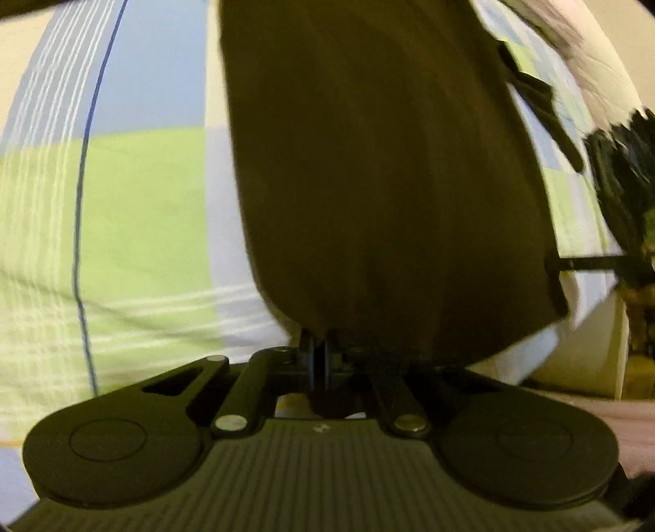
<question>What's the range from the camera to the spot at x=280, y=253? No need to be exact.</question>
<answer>Its depth is about 18 centimetres.</answer>
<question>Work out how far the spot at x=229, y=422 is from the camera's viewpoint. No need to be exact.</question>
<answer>6 centimetres from the camera.</answer>
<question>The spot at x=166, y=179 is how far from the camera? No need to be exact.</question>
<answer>Around 16 centimetres.</answer>
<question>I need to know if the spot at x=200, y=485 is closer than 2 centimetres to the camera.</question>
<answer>no</answer>
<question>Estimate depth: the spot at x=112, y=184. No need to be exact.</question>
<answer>14 centimetres.</answer>
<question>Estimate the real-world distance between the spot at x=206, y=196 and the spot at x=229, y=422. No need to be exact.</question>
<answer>roughly 14 centimetres</answer>
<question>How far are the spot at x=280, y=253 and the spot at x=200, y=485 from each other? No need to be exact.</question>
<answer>Approximately 14 centimetres.</answer>
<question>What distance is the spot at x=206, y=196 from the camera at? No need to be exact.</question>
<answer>16 centimetres or so.</answer>
